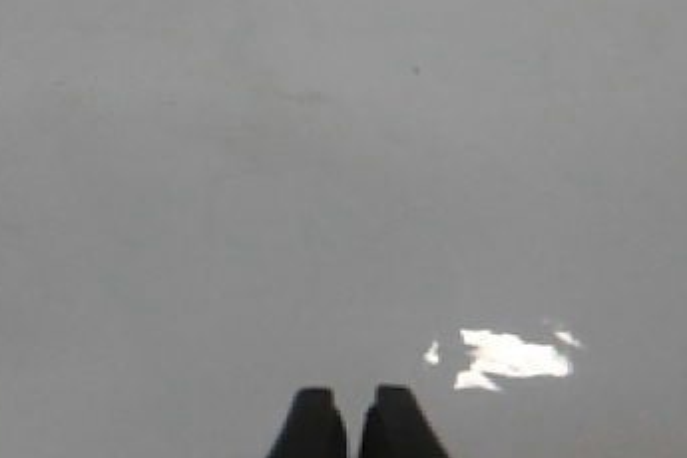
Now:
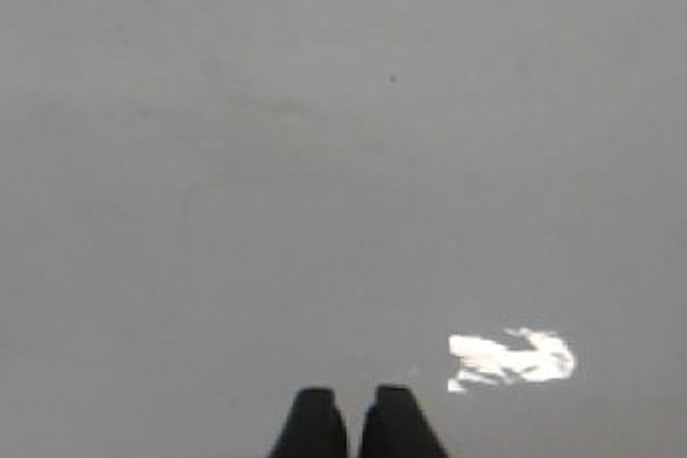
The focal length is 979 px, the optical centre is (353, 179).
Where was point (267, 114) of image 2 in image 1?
[290, 107]
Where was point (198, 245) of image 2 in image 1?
[220, 238]
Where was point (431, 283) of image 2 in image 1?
[453, 277]
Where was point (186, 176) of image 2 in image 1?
[208, 168]
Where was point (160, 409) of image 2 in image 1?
[181, 401]
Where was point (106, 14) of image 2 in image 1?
[128, 6]
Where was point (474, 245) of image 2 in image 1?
[497, 239]
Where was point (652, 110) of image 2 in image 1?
[675, 104]
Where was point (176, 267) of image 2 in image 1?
[198, 260]
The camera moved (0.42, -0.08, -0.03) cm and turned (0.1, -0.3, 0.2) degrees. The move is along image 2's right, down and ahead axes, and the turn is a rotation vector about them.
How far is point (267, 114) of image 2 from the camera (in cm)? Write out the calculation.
In image 1: (290, 107)
Lens distortion: small
Without the rotation = (290, 107) rotated by (-0.1, 0.3, -0.2) degrees = (295, 109)
Disparity in x = 295 - 267 = 28 px
Pixels from centre = 295 - 353 = -58 px
Depth = (focal length · move right - pixels from centre · move ahead) / disparity = (979 · 0.42 - (-58) · (-0.03)) / 28 = (411.18 - 1.74) / 28 = 409.44 / 28 = 14.6 cm
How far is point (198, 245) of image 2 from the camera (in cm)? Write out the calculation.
In image 1: (220, 238)
Lens distortion: small
Without the rotation = (220, 238) rotated by (-0.1, 0.3, -0.2) degrees = (225, 240)
Disparity in x = 225 - 198 = 27 px
Pixels from centre = 225 - 353 = -128 px
Depth = (focal length · move right - pixels from centre · move ahead) / disparity = (979 · 0.42 - (-128) · (-0.03)) / 27 = (411.18 - 3.84) / 27 = 407.34 / 27 = 15.1 cm
